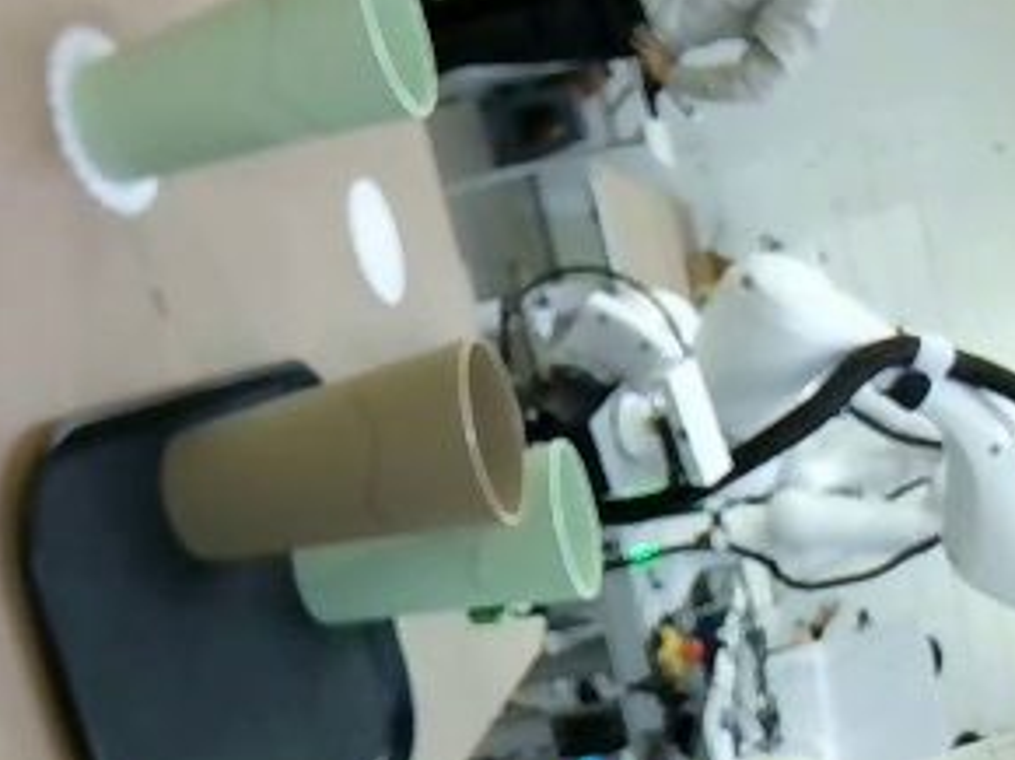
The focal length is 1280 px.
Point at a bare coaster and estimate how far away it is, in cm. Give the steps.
Position in the image: (379, 243)
Endpoints: (364, 180), (388, 304)
Apparent size = √((388 − 364)² + (304 − 180)²) = 126 px
Actual size ≈ 9.9 cm
Depth = focal length × actual size ÷ apparent size = 1280 × 9.9 ÷ 126 = 100.6 cm
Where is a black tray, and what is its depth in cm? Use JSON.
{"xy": [187, 705], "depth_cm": 57.7}
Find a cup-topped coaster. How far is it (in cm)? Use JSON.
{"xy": [68, 64], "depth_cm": 57.3}
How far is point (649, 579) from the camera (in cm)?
246.3
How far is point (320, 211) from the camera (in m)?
0.862
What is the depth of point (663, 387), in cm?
78.4
